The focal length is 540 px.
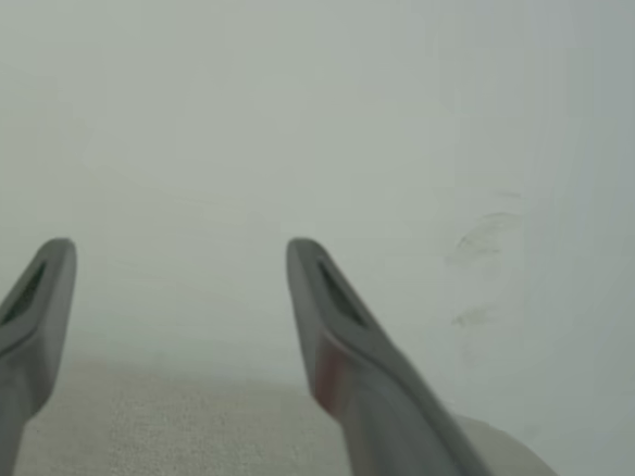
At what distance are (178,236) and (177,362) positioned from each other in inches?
6.30

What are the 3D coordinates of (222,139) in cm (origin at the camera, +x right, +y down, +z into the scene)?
(-10.0, -10.5, 55.8)

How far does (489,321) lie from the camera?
0.688 meters

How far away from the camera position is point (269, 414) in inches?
16.75

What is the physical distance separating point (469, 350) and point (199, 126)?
0.415 meters

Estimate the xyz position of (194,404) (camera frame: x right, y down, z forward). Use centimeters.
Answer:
(-9.5, 13.2, 40.9)

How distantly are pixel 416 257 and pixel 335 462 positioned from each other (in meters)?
0.303

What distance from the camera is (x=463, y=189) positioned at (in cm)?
63.0

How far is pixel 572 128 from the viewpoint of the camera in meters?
0.634

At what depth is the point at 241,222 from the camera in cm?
59.0

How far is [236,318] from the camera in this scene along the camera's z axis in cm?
62.4

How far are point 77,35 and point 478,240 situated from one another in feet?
1.604

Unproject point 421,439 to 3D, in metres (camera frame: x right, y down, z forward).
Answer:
(0.012, 0.025, 0.072)

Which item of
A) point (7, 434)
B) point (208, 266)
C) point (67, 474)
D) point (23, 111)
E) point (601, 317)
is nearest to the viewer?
point (7, 434)

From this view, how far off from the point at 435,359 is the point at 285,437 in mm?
326

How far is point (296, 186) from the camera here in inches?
23.24

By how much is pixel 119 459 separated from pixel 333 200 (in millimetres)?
365

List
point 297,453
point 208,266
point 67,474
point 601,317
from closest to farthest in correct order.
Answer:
1. point 67,474
2. point 297,453
3. point 208,266
4. point 601,317

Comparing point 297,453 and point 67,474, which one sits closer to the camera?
point 67,474

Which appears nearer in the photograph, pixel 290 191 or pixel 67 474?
pixel 67 474

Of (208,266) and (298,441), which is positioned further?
(208,266)

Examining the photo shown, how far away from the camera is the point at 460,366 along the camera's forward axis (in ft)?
2.297

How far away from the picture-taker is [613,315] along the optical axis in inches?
28.28
